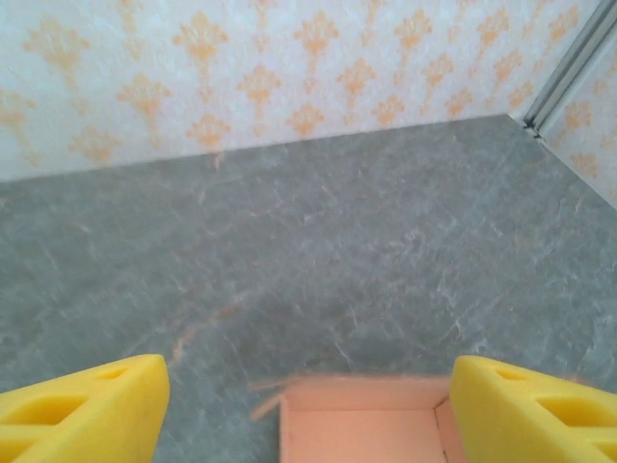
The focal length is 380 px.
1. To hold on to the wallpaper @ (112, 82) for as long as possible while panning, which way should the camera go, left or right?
Left.
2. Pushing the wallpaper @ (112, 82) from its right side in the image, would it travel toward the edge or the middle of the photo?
The edge.
